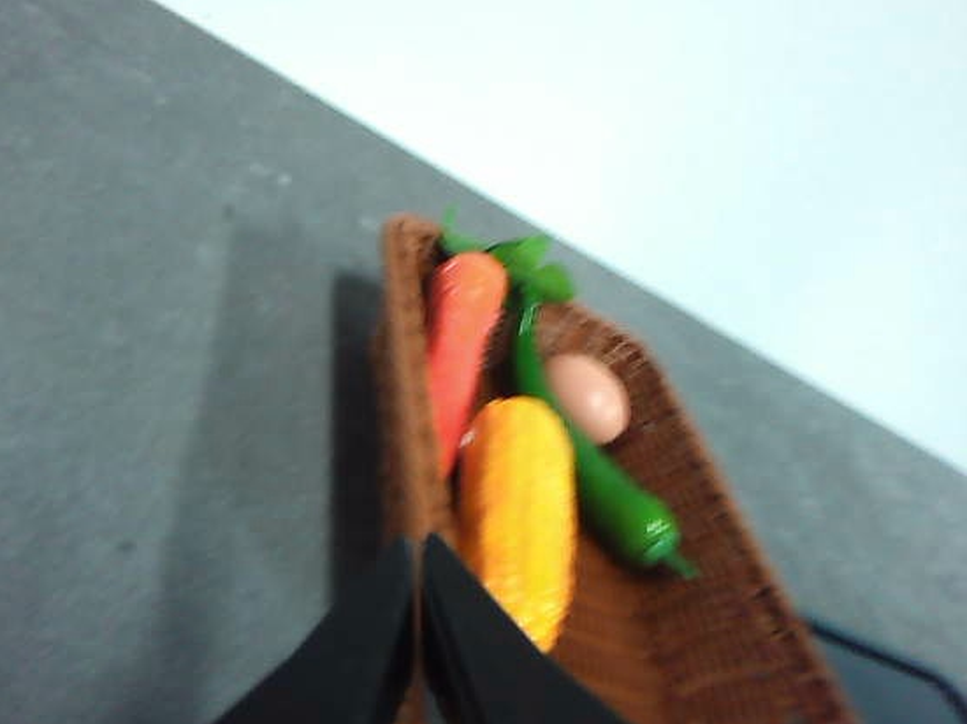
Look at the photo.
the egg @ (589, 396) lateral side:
Right
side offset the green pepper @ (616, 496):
Right: 95 mm
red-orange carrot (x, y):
(461, 347)
